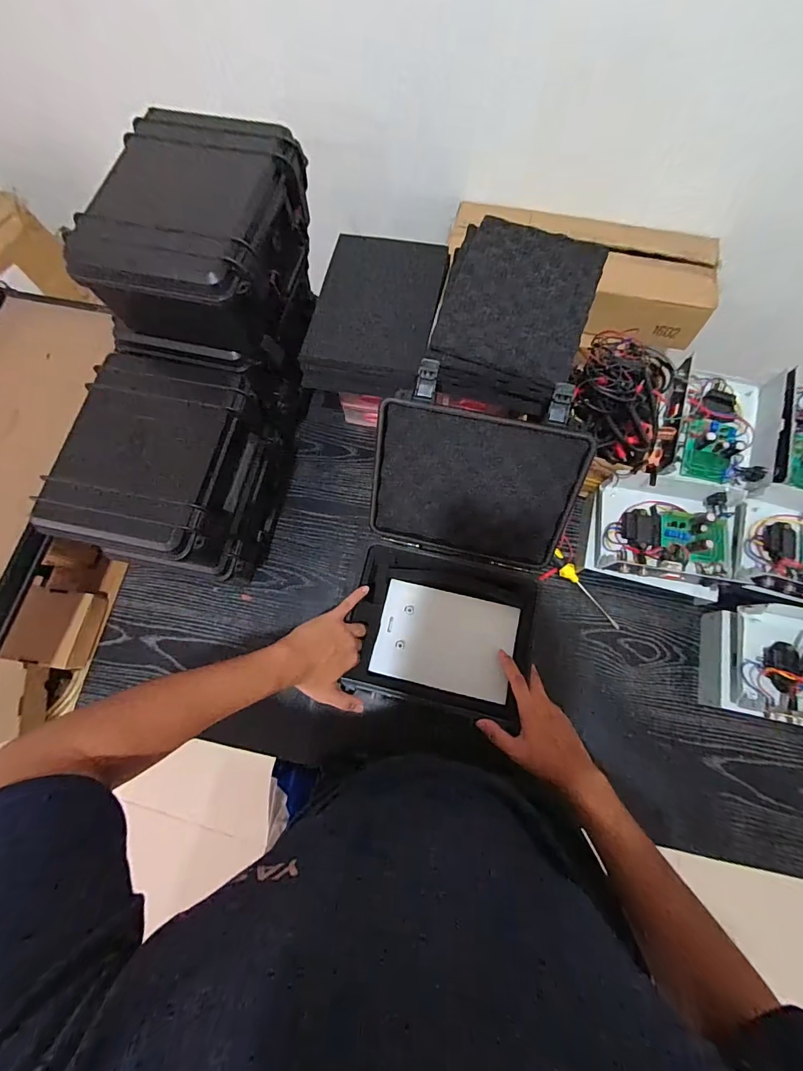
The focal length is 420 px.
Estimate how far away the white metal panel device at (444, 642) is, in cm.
64.3
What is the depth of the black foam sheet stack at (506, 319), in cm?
64.1
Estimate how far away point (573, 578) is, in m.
0.695
